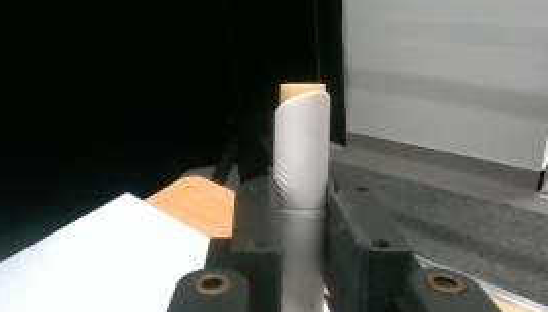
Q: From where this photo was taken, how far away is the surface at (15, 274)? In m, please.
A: 0.438 m
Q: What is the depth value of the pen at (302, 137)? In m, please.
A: 0.093 m
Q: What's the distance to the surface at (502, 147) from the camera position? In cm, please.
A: 152.1 cm
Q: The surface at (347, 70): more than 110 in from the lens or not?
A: no
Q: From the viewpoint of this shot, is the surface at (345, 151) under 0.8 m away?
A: no
